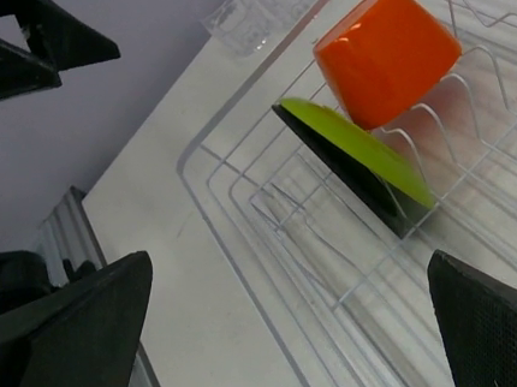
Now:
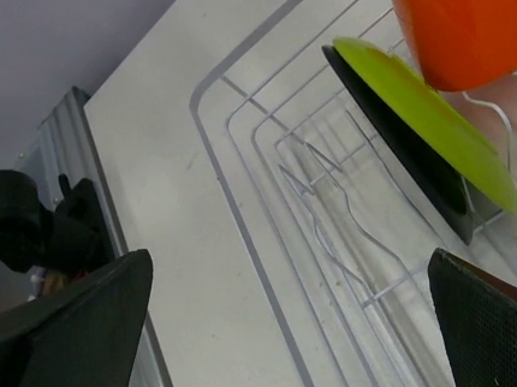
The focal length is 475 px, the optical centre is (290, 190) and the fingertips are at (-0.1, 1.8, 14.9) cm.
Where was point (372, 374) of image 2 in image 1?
[355, 374]
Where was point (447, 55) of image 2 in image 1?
[363, 102]
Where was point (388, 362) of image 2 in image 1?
[365, 360]
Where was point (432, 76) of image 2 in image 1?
[358, 120]
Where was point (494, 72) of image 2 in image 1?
[398, 109]
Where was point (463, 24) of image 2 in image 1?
[369, 78]
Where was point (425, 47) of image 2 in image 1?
[349, 100]
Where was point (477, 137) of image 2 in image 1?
[398, 159]
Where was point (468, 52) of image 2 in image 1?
[376, 96]
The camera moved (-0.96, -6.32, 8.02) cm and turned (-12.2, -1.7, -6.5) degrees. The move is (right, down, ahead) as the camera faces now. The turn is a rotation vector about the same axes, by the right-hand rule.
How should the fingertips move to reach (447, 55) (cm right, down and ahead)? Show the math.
Same point in image 1: (363, 102)
Lens distortion: small
With the camera's turn undone = (363, 102) rotated by (12.2, 1.7, 6.5) degrees = (399, 1)
Disparity in y = 1 − 55 = -54 px
Pixels from centre = 1 − 190 = -189 px
Depth = (focal length × move down − pixels from centre × move ahead) / disparity = (475 × (-6.32) − (-189) × 8.02) / (-54) = (-3002 − (-1515.78)) / (-54) = -1486.22 / (-54) = 27.5 cm
Right of the camera = (x − centre x) × depth / focal length = (447 − 290) × 27.5 / 475 = 9.1 cm
Down from the camera = (y − centre y) × depth / focal length = (55 − 190) × 27.5 / 475 = -7.8 cm
From the fingertips = (right, down, depth) − fingertips = (9.1, -7.8, 27.5) − (-0.1, 1.8, 14.9) = (9.2, -9.6, 12.6) cm
Is that point where the fingertips would close? no
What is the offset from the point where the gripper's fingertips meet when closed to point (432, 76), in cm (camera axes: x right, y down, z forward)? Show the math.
Same point in image 1: (358, 120)
Lens distortion: small
With the camera's turn undone = (358, 120) rotated by (12.2, 1.7, 6.5) degrees = (391, 21)
Disparity in y = 21 − 76 = -55 px
Pixels from centre = 21 − 190 = -169 px
Depth = (focal length × move down − pixels from centre × move ahead) / disparity = (475 × (-6.32) − (-169) × 8.02) / (-55) = (-3002 − (-1355.38)) / (-55) = -1646.62 / (-55) = 29.9 cm
Right of the camera = (x − centre x) × depth / focal length = (432 − 290) × 29.9 / 475 = 8.9 cm
Down from the camera = (y − centre y) × depth / focal length = (76 − 190) × 29.9 / 475 = -7.2 cm
From the fingertips = (right, down, depth) − fingertips = (8.9, -7.2, 29.9) − (-0.1, 1.8, 14.9) = (9.0, -9.0, 15.0) cm
Is that point where the fingertips would close? no
